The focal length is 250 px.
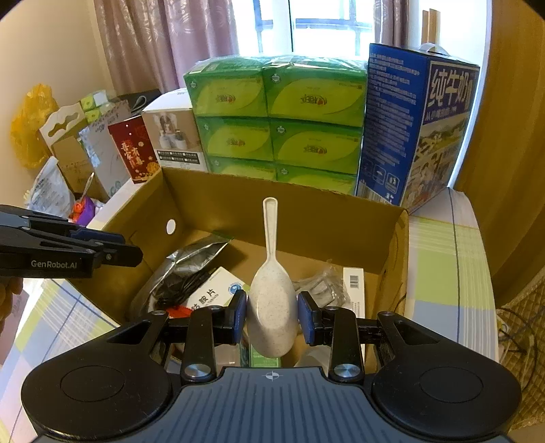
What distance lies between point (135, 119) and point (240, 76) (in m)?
0.254

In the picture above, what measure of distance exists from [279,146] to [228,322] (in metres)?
0.322

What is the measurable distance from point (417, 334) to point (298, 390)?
46 millimetres

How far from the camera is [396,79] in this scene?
23.8 cm

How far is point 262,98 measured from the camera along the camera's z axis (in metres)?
0.313

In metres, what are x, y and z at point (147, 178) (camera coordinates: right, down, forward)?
(-0.286, -0.134, 0.529)

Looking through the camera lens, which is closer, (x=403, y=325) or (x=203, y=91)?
(x=403, y=325)

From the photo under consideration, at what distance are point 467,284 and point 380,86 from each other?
0.314m

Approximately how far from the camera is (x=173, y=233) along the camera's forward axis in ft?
1.292

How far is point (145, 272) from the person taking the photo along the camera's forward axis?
0.345 meters

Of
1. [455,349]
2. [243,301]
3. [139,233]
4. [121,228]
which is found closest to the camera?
[455,349]

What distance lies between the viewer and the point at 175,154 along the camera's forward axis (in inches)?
17.64

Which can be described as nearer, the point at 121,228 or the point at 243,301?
the point at 243,301

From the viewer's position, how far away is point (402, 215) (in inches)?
9.38

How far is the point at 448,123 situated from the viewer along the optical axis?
29.0 cm

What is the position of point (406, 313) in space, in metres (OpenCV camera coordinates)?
(0.180, 0.102, 0.293)

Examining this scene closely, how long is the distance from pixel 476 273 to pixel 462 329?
0.108 metres

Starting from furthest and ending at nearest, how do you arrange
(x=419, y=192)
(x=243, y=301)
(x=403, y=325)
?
(x=419, y=192) > (x=243, y=301) > (x=403, y=325)

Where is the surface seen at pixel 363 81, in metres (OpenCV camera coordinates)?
(0.110, -0.185, 0.249)

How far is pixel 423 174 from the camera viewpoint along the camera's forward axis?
337 mm

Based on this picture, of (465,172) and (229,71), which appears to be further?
(465,172)

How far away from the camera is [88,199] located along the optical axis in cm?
90.4

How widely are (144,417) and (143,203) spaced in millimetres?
329
